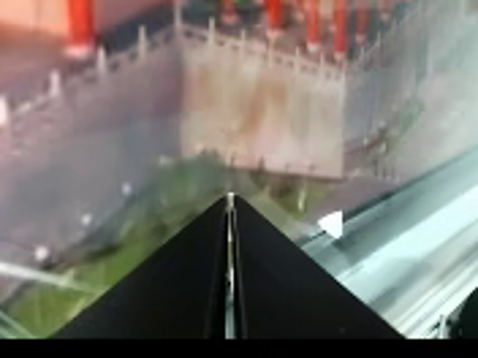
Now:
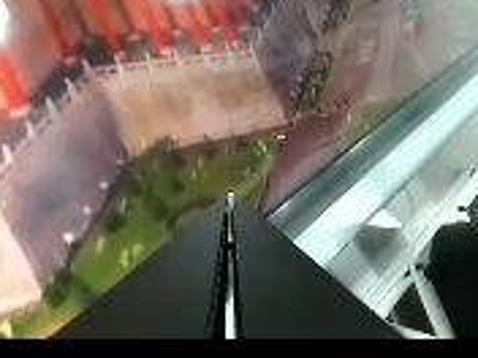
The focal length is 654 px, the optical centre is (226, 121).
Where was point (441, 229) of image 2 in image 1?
[477, 289]
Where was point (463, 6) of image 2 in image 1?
out of view
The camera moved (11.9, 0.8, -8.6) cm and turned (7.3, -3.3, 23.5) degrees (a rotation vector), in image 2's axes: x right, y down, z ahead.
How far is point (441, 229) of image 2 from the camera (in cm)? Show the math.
In image 1: (477, 289)
Lens distortion: small
Corrected for the turn = (477, 289) rotated by (-7.3, 3.3, -23.5) degrees = (596, 254)
Parallax in x = 596 - 441 = 155 px
Pixels from centre = 596 - 226 = 370 px
Depth = (focal length · move right - pixels from centre · move ahead) / parallax = (654 · 11.9 - 370 · (-8.6)) / 155 = (7782.6 - (-3182)) / 155 = 10964.6 / 155 = 70.7 cm
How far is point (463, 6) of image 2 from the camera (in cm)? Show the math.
In image 1: out of view, so can't triangulate
Depth ≈ 93.8 cm
